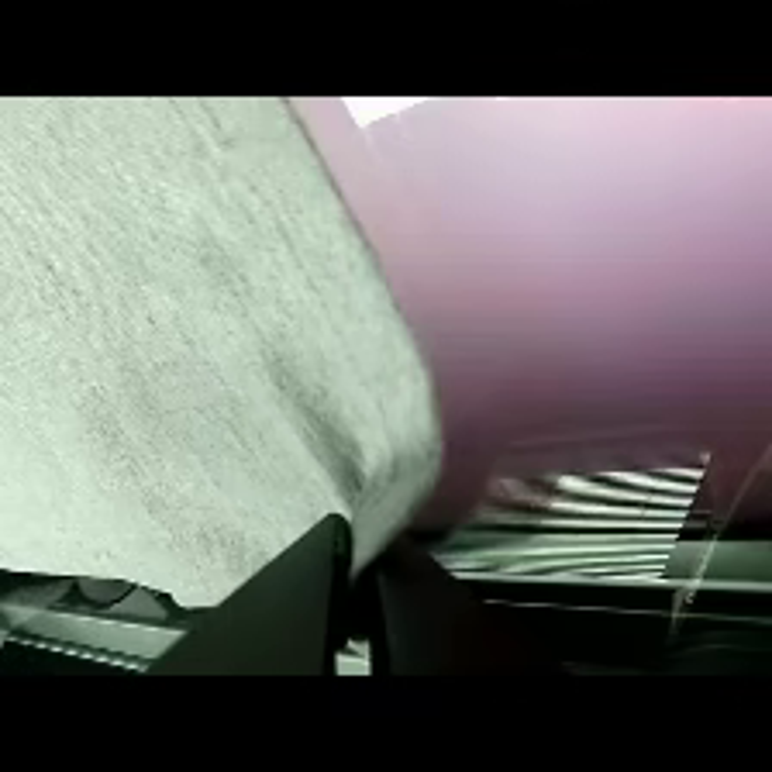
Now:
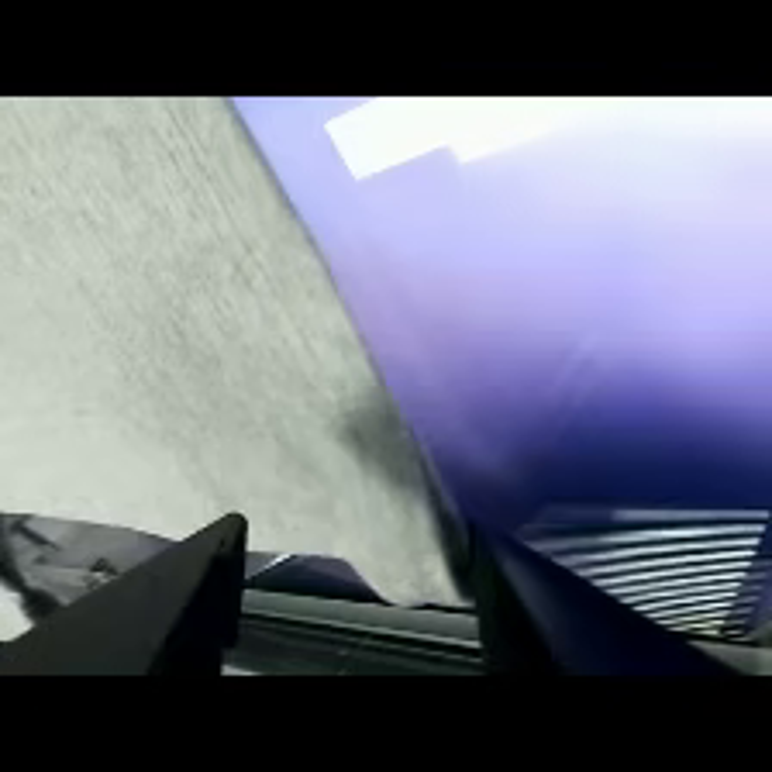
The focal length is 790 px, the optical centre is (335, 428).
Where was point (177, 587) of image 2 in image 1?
on the gripper
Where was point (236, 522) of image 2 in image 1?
on the gripper
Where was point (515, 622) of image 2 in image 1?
on the gripper
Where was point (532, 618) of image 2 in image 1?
on the gripper
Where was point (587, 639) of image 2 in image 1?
on the gripper
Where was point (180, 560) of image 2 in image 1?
on the gripper
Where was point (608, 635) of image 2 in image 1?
on the gripper
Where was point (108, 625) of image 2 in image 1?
on the gripper
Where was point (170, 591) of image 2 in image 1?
on the gripper
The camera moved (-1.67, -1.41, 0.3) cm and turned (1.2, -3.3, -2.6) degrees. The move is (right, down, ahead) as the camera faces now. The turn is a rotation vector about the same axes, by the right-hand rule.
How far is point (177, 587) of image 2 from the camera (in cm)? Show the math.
In image 1: it moves with the camera, so can't triangulate
Depth ≈ 12.6 cm
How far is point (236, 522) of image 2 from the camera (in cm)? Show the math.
In image 1: it moves with the camera, so can't triangulate
Depth ≈ 15.8 cm
